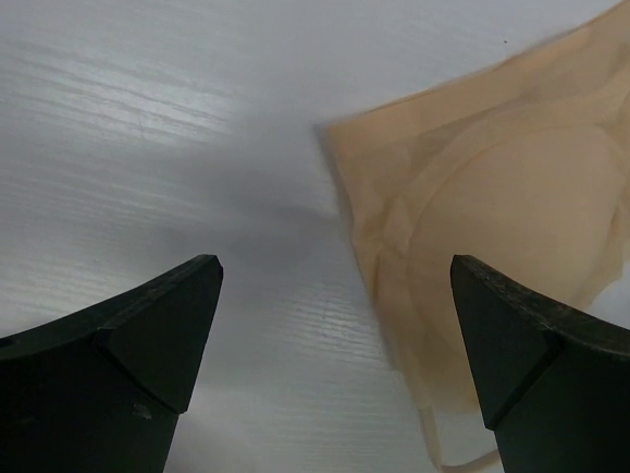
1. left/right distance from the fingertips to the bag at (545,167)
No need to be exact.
Right: 11 cm.
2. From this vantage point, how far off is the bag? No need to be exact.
22 cm.
